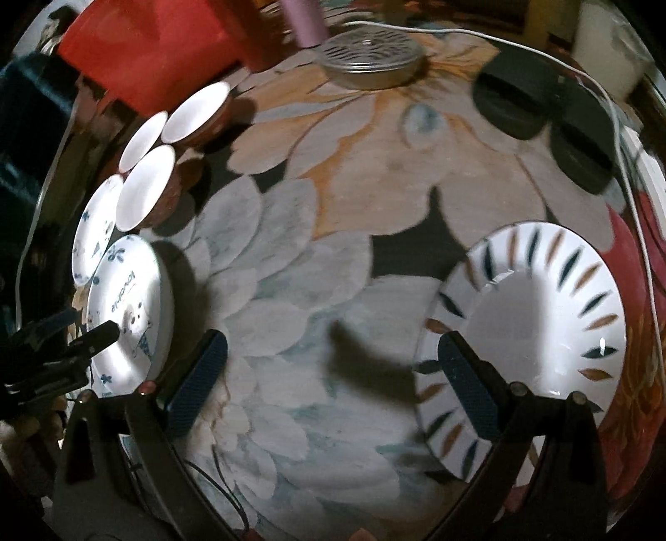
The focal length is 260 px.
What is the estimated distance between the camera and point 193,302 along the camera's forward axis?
0.225 metres

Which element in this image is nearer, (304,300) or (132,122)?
(304,300)

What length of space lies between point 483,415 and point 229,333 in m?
0.199

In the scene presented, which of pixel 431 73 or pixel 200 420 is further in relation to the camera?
pixel 431 73

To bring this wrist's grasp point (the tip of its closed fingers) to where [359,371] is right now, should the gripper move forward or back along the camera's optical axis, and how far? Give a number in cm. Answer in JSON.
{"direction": "forward", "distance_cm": 4.6}

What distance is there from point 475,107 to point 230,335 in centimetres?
34.2

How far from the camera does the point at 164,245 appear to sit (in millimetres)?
258

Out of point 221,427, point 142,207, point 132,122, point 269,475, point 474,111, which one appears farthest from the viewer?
point 132,122

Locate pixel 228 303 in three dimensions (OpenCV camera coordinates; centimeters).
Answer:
(-8.9, 3.3, 21.5)

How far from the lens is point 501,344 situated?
0.148 meters

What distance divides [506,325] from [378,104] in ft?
0.816

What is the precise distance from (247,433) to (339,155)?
0.268 meters

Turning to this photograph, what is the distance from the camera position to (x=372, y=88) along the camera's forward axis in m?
0.245

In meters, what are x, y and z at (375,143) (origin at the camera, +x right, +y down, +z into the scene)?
(0.045, -0.117, 0.224)

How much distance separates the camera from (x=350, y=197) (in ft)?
0.702

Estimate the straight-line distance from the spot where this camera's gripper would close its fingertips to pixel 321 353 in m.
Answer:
0.063

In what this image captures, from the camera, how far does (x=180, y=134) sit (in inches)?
10.79

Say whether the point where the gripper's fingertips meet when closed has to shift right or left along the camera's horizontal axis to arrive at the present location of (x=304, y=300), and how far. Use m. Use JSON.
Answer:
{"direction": "left", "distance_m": 0.020}

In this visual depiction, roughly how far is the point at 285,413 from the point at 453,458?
0.432 ft

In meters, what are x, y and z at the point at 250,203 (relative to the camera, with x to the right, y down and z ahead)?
(-0.077, -0.061, 0.238)

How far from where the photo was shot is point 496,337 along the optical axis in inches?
5.93

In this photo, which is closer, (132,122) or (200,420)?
(200,420)

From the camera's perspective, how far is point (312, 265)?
0.675 feet

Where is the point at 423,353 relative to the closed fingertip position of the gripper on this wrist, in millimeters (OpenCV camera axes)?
(56, 16, 12)

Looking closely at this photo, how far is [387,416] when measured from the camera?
0.160 meters

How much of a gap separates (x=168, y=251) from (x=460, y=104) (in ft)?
1.212

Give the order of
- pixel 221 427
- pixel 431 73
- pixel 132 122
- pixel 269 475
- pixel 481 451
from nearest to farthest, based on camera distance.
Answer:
pixel 481 451 → pixel 269 475 → pixel 221 427 → pixel 431 73 → pixel 132 122
